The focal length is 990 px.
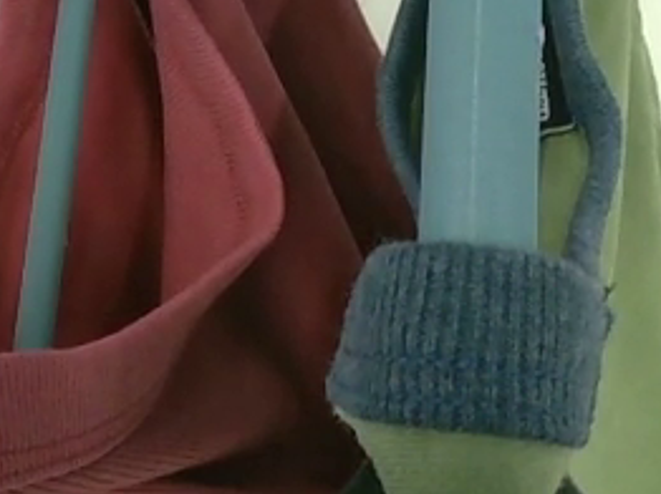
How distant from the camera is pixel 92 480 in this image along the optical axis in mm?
172

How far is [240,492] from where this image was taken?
0.248 meters

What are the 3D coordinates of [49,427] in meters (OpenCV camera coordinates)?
(-0.043, 0.028, 0.156)

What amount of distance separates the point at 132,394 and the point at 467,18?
0.112 m

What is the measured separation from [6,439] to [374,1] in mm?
557

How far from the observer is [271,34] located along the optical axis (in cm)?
30.3

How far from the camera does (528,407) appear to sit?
0.085 m

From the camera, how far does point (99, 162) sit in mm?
254

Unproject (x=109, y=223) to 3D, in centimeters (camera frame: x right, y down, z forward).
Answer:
(-5.4, -0.6, 25.4)

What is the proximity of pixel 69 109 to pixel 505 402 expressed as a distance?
13.8cm

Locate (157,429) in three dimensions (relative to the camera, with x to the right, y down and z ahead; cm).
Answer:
(-3.4, 3.7, 20.2)

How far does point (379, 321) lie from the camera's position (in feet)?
0.292

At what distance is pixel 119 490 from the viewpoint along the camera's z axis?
190 mm

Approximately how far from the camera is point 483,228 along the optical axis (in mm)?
92

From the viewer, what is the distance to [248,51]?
259mm
